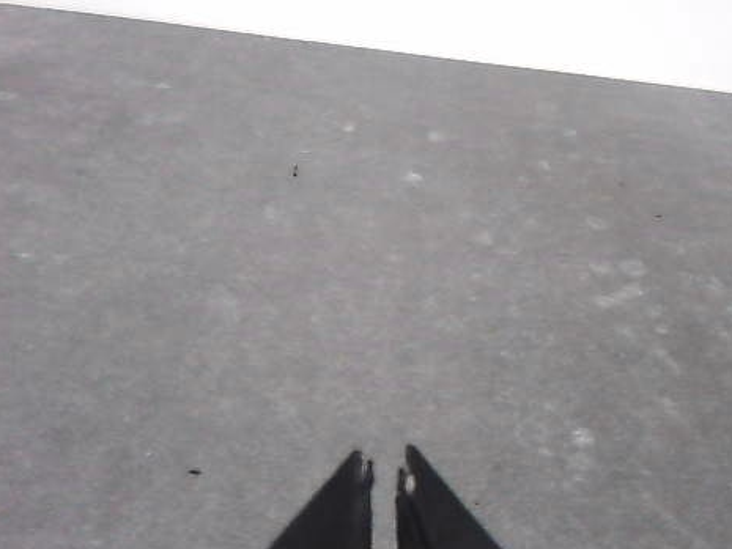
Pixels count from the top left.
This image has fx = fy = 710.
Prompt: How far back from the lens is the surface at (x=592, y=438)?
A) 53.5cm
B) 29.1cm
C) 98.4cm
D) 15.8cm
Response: B) 29.1cm

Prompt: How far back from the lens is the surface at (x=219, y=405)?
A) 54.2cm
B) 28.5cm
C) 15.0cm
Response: B) 28.5cm

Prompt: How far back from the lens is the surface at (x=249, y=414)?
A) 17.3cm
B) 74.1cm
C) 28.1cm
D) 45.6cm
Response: C) 28.1cm

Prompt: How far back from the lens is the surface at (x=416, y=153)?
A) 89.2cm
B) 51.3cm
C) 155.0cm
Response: B) 51.3cm

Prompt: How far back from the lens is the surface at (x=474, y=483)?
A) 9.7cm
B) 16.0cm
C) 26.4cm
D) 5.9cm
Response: C) 26.4cm

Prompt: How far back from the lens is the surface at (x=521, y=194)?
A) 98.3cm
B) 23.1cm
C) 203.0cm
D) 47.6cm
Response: D) 47.6cm

